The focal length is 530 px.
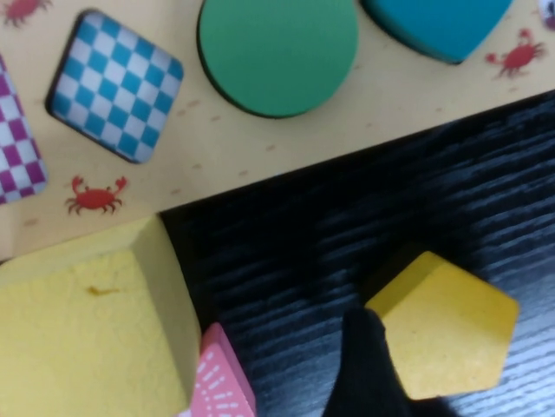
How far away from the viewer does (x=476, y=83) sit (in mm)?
123

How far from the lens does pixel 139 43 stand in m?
0.12

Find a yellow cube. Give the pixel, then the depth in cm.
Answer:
(87, 329), 9.7 cm

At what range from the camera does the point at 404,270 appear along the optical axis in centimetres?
13.3

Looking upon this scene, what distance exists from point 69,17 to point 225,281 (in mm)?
69

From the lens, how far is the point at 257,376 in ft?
0.45

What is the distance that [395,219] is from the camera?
0.439 ft

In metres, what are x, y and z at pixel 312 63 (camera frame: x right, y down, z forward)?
(0.007, -0.032, 0.112)

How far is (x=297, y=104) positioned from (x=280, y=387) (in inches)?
2.91

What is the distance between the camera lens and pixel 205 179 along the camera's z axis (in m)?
0.12

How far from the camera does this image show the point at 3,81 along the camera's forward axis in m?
0.11

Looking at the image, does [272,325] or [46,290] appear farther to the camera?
[272,325]

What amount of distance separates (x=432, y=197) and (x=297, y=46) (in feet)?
0.17

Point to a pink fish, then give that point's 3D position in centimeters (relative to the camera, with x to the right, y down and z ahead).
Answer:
[222, 382], at (-1.3, 4.0, 12.5)

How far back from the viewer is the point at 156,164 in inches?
4.70

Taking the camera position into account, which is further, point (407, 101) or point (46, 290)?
point (407, 101)

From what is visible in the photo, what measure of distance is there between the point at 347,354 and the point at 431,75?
0.224 ft

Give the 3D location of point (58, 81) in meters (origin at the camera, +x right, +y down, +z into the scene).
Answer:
(-0.048, -0.029, 0.116)

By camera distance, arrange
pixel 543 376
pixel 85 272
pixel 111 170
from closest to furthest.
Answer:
1. pixel 85 272
2. pixel 111 170
3. pixel 543 376
